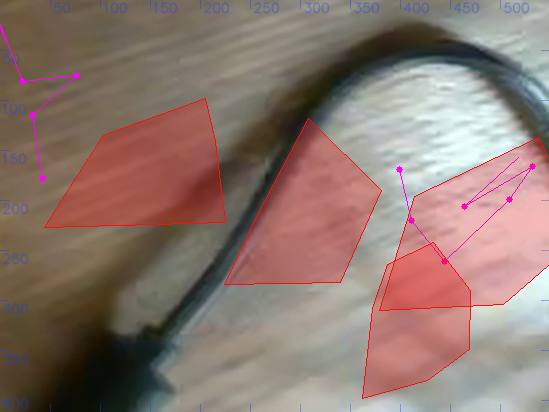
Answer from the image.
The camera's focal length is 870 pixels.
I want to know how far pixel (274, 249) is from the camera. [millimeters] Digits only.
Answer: 129
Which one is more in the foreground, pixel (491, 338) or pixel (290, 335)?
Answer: pixel (290, 335)
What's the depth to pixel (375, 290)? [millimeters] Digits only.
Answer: 140
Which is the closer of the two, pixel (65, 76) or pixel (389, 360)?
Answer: pixel (65, 76)
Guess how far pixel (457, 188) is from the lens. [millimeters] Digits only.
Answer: 141
